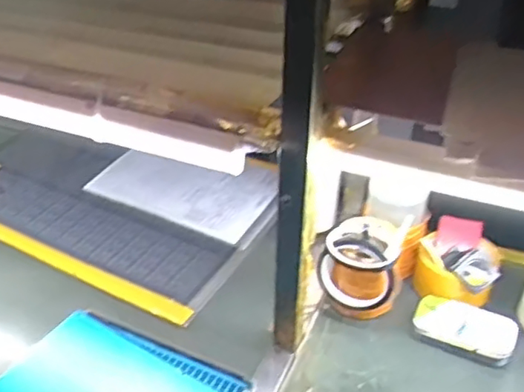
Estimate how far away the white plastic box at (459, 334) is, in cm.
69.8
